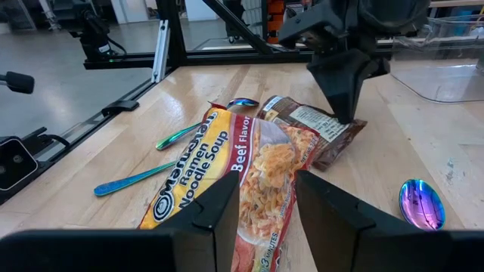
(1) The iridescent spoon seen at <422, 210>, left of the hand or right of it?
[a] left [b] right
Solution: b
(2) Sideways adjustment for the ramen packet seen at <239, 143> in cm?
Solution: left 1.4 centimeters
(3) How far should the end effector advance along its axis to be level with the ramen packet seen at <239, 143>?
[a] 2.2 centimeters [b] 8.6 centimeters [c] 17.0 centimeters [d] 4.3 centimeters
Solution: b
(4) Camera-to-iridescent spoon seen at <422, 210> range?
[a] 18.3 centimeters [b] 32.2 centimeters
Solution: a
